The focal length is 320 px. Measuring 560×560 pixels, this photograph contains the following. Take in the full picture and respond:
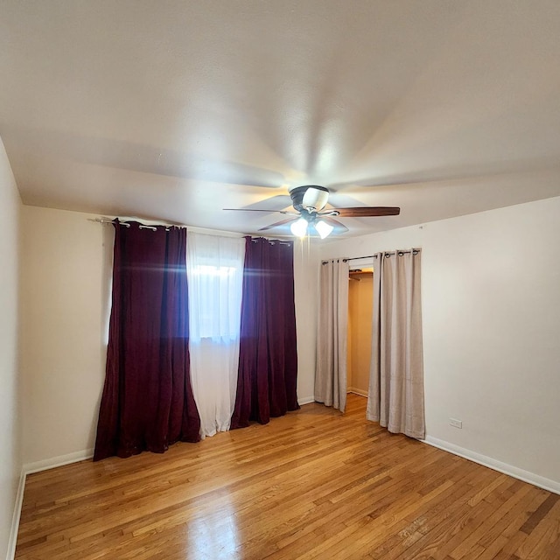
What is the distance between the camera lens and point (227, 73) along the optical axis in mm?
1187

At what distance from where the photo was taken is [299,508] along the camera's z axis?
2.39m

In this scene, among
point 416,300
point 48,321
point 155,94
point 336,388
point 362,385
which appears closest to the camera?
point 155,94

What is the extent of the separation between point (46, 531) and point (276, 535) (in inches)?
62.0

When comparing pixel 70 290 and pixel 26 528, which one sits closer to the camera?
pixel 26 528

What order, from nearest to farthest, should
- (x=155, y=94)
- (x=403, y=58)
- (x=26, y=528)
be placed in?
(x=403, y=58) → (x=155, y=94) → (x=26, y=528)

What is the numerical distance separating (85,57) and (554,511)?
394 cm

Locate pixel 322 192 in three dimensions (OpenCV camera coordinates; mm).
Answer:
(299, -619, 2221)

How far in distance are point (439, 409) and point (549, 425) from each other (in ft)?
3.10

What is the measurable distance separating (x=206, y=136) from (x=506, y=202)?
2.68 m

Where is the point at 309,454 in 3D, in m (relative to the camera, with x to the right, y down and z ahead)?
(0.30, 1.79, 3.24)

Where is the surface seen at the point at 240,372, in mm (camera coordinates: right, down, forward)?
(-505, 1171, 4000)

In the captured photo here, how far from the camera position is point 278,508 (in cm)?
239

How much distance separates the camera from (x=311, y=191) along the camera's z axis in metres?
2.21

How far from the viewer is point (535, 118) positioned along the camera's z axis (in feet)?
4.83

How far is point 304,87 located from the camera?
4.13ft

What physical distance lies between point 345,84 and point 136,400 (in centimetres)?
336

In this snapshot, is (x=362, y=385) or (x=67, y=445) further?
(x=362, y=385)

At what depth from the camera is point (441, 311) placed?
11.3ft

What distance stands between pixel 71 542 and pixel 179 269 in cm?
239

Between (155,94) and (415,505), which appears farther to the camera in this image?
(415,505)

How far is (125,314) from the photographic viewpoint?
10.7 feet

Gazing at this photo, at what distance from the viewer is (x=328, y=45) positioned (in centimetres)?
105
